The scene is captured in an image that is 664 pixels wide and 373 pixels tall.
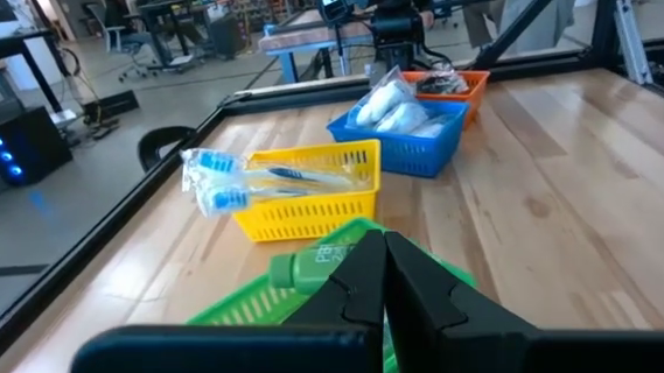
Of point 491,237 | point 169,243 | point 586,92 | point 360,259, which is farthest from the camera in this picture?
point 586,92

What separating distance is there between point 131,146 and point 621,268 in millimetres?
3706

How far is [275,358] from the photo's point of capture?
3.5 cm

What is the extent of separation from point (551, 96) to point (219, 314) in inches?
23.46

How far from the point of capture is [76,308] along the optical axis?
1.194ft

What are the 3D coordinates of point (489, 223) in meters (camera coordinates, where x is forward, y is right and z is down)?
(0.358, 0.153, 0.036)

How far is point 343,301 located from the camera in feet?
0.21

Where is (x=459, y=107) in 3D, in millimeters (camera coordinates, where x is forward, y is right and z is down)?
(477, 163, -101)

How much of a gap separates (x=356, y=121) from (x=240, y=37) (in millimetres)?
4820

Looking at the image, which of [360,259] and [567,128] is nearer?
[360,259]

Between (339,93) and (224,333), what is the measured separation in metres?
0.75

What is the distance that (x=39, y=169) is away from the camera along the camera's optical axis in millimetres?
3143

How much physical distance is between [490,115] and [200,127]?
0.51 metres

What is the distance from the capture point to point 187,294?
0.35 m

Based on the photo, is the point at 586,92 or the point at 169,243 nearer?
the point at 169,243

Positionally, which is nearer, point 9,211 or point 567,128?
point 567,128

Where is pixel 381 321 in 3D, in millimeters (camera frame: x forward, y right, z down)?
(60, 8, 22)

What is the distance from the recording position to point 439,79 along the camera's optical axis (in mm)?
571

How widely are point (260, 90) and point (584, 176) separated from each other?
673 mm

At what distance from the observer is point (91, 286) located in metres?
0.39

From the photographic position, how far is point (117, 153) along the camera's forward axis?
3.30m

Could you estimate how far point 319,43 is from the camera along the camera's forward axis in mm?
1759

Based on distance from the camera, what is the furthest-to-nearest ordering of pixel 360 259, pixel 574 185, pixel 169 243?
pixel 169 243
pixel 574 185
pixel 360 259
